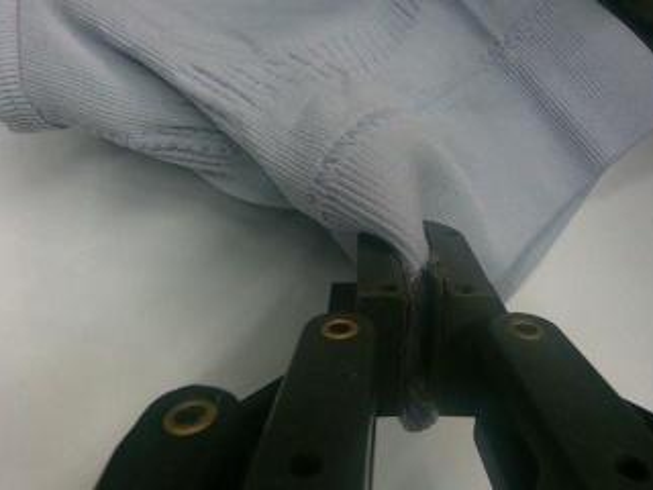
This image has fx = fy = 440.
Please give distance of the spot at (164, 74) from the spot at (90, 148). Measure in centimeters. 6.4
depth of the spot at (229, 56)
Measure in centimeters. 12.2
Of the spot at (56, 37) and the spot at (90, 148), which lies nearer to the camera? spot at (56, 37)
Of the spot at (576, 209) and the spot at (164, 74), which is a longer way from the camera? spot at (576, 209)
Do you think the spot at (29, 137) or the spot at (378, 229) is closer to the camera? spot at (378, 229)
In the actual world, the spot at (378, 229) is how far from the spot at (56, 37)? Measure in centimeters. 9.1
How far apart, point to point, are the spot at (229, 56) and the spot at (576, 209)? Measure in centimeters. 12.7
